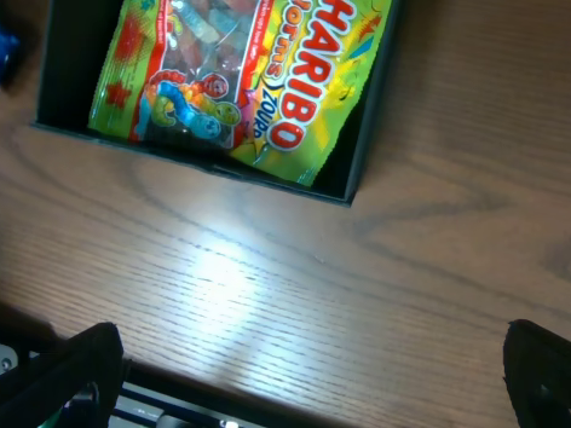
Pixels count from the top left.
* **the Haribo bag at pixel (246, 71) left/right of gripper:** Left
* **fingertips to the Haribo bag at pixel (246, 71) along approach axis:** 21cm
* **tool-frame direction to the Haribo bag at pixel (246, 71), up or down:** Up
